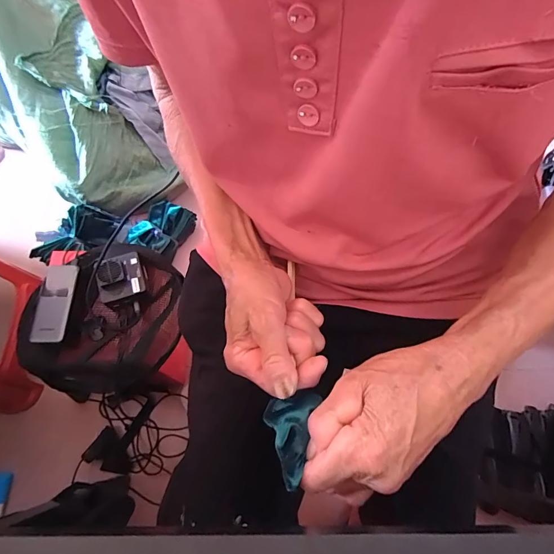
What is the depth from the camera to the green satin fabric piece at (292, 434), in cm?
22.5
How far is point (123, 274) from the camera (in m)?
0.57
